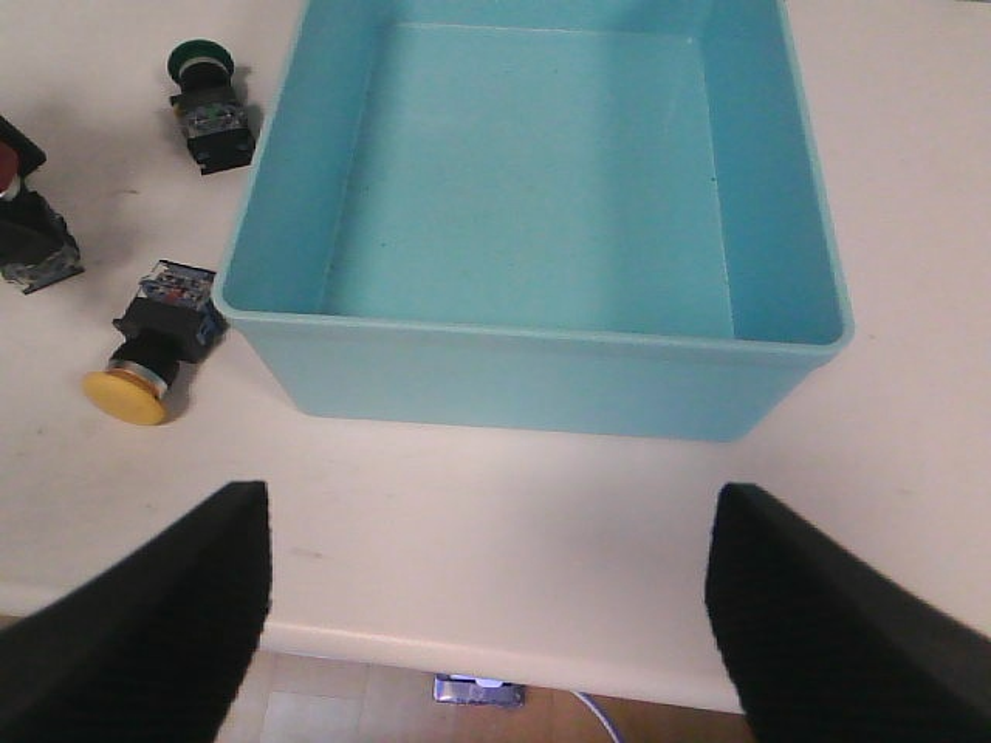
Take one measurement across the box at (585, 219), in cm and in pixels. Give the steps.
Real size ≈ 23.4 cm
Opposite edges: (240, 219), (827, 219)
Size in pixels = 827 − 240 = 587 px
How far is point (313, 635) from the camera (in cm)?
32.8
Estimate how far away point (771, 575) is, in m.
0.096
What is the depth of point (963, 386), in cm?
39.0
